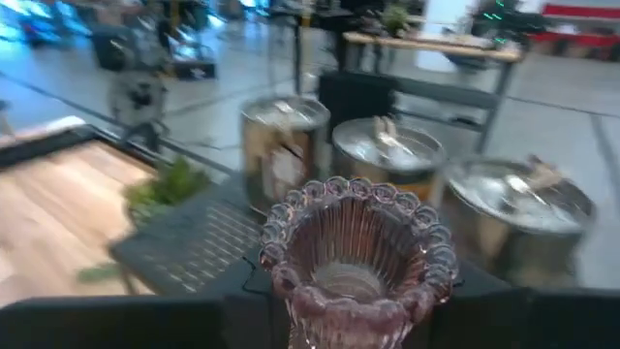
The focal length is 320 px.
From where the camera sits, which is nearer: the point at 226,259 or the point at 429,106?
the point at 226,259

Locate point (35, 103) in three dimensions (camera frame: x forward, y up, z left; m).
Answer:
(3.183, 0.749, 2.785)

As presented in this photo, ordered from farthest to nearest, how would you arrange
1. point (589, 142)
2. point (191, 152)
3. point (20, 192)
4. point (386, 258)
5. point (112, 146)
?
point (589, 142) > point (191, 152) > point (112, 146) > point (20, 192) > point (386, 258)

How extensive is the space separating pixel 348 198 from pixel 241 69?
4.894 meters

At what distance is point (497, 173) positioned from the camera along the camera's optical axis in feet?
0.648

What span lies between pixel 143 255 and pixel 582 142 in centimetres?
389.0

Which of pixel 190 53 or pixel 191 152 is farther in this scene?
pixel 190 53

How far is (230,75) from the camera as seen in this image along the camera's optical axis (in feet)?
14.329

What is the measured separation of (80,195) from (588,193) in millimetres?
2961

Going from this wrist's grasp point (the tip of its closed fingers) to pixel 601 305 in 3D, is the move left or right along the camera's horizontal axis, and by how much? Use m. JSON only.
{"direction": "right", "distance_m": 0.022}

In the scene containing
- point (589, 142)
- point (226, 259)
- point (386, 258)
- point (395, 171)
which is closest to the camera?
point (386, 258)

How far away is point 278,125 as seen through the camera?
0.797ft

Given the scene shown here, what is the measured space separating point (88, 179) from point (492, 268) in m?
0.644

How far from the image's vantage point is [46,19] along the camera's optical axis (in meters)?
4.546

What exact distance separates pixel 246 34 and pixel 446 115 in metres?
4.127

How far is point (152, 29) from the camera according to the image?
4265 mm

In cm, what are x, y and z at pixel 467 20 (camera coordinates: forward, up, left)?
(250.0, 124.9, -128.6)

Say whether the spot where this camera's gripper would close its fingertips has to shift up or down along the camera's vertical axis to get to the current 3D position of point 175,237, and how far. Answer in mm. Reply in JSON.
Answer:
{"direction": "down", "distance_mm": 32}

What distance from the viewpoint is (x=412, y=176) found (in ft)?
0.637

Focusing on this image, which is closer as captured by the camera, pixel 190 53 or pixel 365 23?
pixel 365 23

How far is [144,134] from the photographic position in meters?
0.699

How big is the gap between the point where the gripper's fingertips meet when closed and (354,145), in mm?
118

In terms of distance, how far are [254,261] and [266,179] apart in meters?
0.199

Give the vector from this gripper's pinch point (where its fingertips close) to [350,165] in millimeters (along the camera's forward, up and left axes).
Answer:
(98, 26, -18)

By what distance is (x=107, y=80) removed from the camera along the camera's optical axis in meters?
3.901

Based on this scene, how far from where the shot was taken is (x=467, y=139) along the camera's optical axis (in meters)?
2.752

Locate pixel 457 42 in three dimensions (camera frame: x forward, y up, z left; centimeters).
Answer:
(225.4, 97.0, -108.8)
